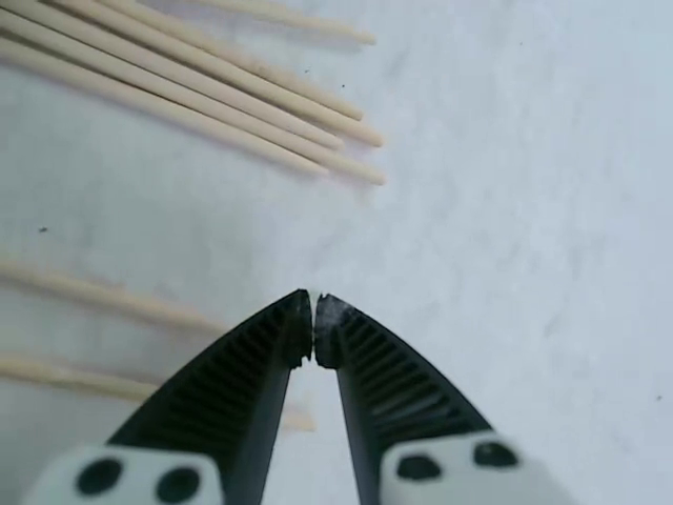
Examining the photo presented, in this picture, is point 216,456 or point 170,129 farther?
point 170,129

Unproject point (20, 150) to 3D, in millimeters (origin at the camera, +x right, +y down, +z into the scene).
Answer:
(-97, -30, 150)

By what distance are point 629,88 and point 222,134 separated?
191mm

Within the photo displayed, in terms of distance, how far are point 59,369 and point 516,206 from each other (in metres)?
0.179

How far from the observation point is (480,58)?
8.01 inches

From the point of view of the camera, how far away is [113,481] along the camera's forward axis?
2.88 inches

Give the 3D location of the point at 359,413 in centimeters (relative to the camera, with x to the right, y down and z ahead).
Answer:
(0.6, 3.3, 9.3)

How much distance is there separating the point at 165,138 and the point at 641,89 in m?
0.218

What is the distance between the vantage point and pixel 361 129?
18.4cm

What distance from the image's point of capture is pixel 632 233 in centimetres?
21.7

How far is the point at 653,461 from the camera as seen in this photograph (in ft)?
0.683

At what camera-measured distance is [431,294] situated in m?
0.185

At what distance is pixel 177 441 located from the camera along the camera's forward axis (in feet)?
0.274

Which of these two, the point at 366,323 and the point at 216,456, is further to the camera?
the point at 366,323

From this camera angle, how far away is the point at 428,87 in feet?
0.639

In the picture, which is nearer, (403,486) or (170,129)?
(403,486)

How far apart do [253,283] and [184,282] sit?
2.3cm

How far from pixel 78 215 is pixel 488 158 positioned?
0.156 meters

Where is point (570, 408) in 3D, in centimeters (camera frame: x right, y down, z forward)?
(9.9, 6.7, 19.8)

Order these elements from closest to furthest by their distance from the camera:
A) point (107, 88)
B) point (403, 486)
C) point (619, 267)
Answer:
point (403, 486) → point (107, 88) → point (619, 267)

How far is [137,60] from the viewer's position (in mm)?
162

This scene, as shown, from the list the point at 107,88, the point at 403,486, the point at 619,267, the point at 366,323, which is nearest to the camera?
the point at 403,486

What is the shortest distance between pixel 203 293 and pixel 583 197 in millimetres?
166
